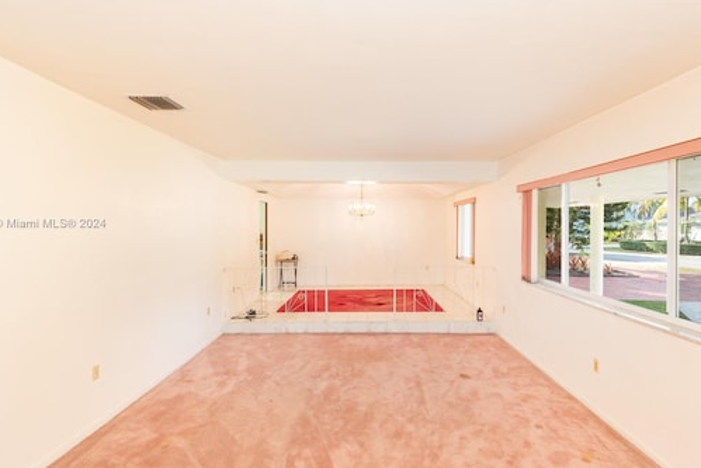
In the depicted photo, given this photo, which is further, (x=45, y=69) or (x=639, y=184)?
(x=639, y=184)

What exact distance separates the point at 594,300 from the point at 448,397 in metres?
1.65

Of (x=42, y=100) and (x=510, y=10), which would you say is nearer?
(x=510, y=10)

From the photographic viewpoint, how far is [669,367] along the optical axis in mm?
2162

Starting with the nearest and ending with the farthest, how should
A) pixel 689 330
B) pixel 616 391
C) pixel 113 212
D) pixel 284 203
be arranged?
1. pixel 689 330
2. pixel 616 391
3. pixel 113 212
4. pixel 284 203

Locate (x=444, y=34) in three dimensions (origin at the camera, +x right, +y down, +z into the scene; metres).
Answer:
(0.47, -0.99, 1.63)

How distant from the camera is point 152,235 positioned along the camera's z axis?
3642mm

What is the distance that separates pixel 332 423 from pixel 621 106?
348cm

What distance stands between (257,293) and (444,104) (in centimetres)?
557

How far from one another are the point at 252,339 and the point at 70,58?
13.0 ft

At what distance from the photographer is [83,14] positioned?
1611 mm

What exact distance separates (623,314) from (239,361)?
13.0 feet

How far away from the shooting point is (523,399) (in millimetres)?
3148

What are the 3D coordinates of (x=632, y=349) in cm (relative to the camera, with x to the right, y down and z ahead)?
(215, 87, 248)

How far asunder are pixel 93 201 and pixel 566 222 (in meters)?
4.53

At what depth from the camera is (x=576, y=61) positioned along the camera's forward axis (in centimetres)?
187

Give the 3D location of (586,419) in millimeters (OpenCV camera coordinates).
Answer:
(1988, 1547, 2780)

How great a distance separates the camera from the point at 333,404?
321 centimetres

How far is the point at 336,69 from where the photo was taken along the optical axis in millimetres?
2069

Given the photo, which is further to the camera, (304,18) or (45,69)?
(45,69)

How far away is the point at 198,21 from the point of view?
5.34ft

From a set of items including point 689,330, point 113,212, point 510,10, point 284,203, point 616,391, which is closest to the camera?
point 510,10

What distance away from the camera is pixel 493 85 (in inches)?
88.2
